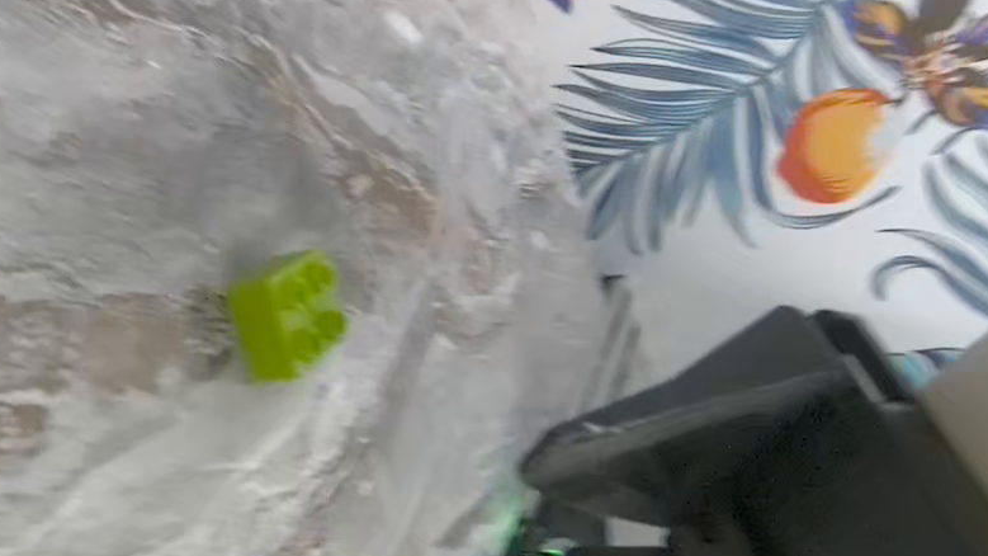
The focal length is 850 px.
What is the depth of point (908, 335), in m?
0.63
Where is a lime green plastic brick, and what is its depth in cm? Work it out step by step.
Location: (286, 306)
Opposite edges: (235, 331), (338, 305)
Size in pixels = sqrt((338 - 235)**2 + (331 - 305)**2) = 106 px
Real size ~ 3.5 cm
Distance from the camera = focal length * real size / size in pixels = 850 * 3.5 / 106 = 28.1 cm
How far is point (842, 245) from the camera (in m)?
0.62
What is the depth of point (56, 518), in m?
0.21
